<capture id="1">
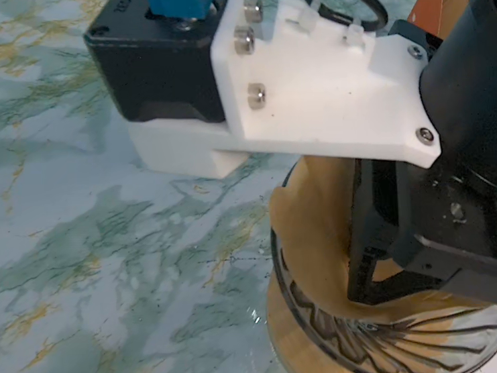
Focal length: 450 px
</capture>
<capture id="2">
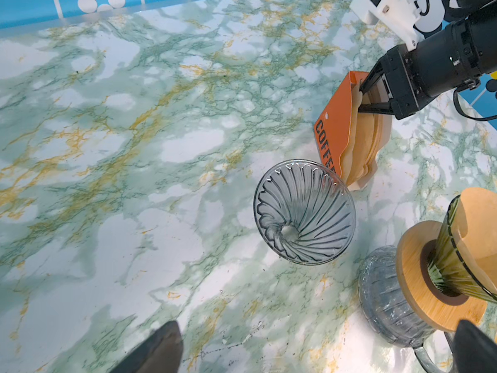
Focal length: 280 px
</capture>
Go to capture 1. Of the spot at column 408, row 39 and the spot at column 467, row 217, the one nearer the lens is the spot at column 467, row 217.
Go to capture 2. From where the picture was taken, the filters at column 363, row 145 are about 34 cm away.
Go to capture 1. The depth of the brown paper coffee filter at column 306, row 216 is 18 cm.
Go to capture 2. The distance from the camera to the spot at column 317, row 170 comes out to 31 cm.
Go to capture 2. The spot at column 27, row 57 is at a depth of 43 cm.
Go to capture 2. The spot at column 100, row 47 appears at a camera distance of 45 cm.
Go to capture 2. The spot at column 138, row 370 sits 8 cm from the camera.
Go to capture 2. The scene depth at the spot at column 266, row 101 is 45 cm.
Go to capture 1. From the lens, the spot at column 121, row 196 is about 40 cm away.
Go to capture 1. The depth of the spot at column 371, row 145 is 13 cm.
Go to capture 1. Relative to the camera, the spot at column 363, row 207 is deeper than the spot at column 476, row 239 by 3 cm.
